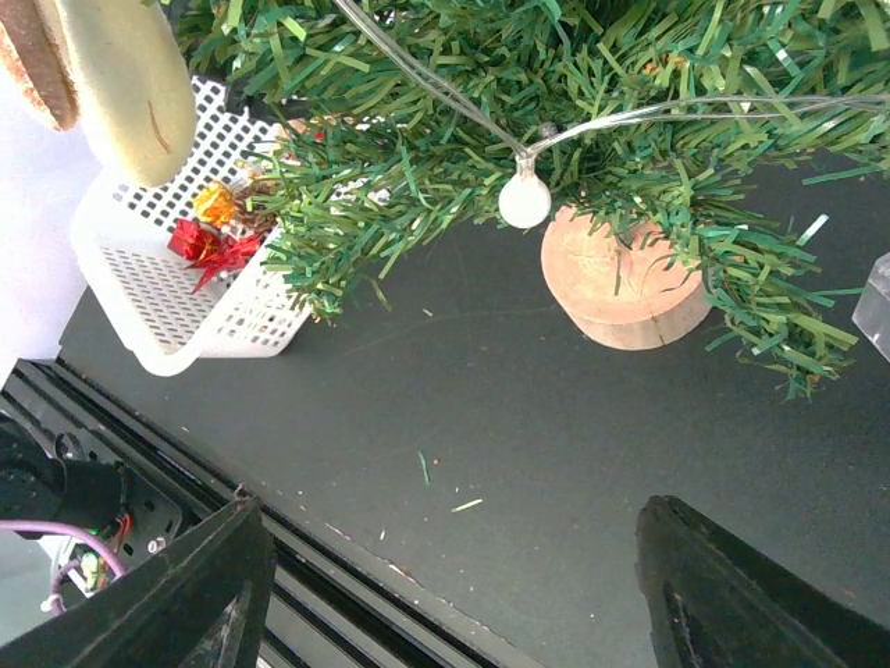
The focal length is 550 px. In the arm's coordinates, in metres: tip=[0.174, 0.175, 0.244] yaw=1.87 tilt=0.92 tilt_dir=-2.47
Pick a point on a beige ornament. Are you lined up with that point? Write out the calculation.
Beige ornament: pixel (118, 70)
Where the gripper would land, going straight down: (645, 542)
Offset right in the image ≈ -0.056 m
Offset up in the image ≈ 0.090 m
Image right, in the arm's axes = (cos(yaw), sin(yaw)) = (cos(1.87), sin(1.87)) = (-0.295, 0.956)
Image up, in the arm's axes = (-sin(yaw), cos(yaw)) = (-0.956, -0.295)
Move = offset right × image right + offset up × image up = -0.056 × (-0.295, 0.956) + 0.090 × (-0.956, -0.295) = (-0.070, -0.080) m
New position = tip + move = (0.174, 0.175) + (-0.070, -0.080) = (0.104, 0.095) m
Length of the move = √((-0.070)² + (-0.080)²) = 0.106 m
Lined up (within 0.02 m)? 0.106 ≥ 0.02, so no
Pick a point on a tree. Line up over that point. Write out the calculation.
Tree: pixel (556, 84)
Where the gripper would land, going straight down: (645, 542)
Offset right in the image ≈ 0.018 m (measured in the arm's xy plane; from this camera angle, the point appears left of the landing spot)
Offset up in the image ≈ 0.127 m
Image right, in the arm's axes = (cos(yaw), sin(yaw)) = (cos(1.87), sin(1.87)) = (-0.295, 0.956)
Image up, in the arm's axes = (-sin(yaw), cos(yaw)) = (-0.956, -0.295)
Move = offset right × image right + offset up × image up = 0.018 × (-0.295, 0.956) + 0.127 × (-0.956, -0.295) = (-0.127, -0.020) m
New position = tip + move = (0.174, 0.175) + (-0.127, -0.020) = (0.047, 0.155) m
Length of the move = √((-0.127)² + (-0.020)²) = 0.129 m
Lined up before the move (within 0.02 m)? 0.129 ≥ 0.02, so no
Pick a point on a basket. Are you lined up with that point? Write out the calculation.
Basket: pixel (153, 299)
Where the gripper would land, going straight down: (645, 542)
Offset right in the image ≈ -0.356 m
Offset up in the image ≈ 0.190 m
Image right, in the arm's axes = (cos(yaw), sin(yaw)) = (cos(1.87), sin(1.87)) = (-0.295, 0.956)
Image up, in the arm's axes = (-sin(yaw), cos(yaw)) = (-0.956, -0.295)
Move = offset right × image right + offset up × image up = -0.356 × (-0.295, 0.956) + 0.190 × (-0.956, -0.295) = (-0.077, -0.396) m
New position = tip + move = (0.174, 0.175) + (-0.077, -0.396) = (0.097, -0.221) m
Length of the move = √((-0.077)² + (-0.396)²) = 0.403 m
Lined up (within 0.02 m)? 0.403 ≥ 0.02, so no
